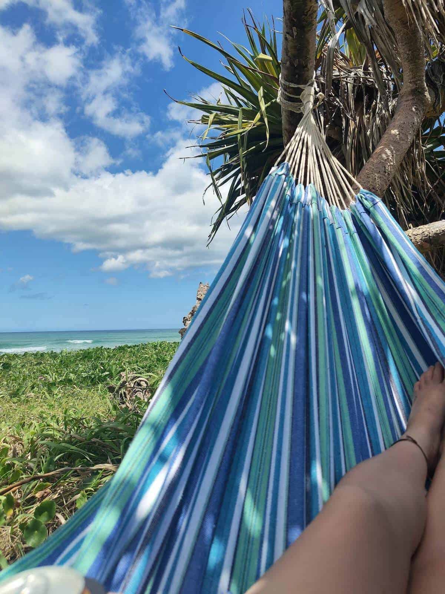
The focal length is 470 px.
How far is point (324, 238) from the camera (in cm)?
108.5
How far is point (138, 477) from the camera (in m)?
0.64
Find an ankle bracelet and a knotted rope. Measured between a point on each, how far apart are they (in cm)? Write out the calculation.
Ankle bracelet: pixel (419, 447), depth ~ 71.8 cm
Knotted rope: pixel (314, 150), depth ~ 124.3 cm
Difference in the image plane ~ 62.0 cm
Depth difference = 124.3 - 71.8 = 52.5 cm
Total distance = sqrt(difference in the image plane**2 + depth difference**2) = sqrt(62.0**2 + 52.5**2) = 81.2 cm
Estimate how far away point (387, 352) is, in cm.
89.4
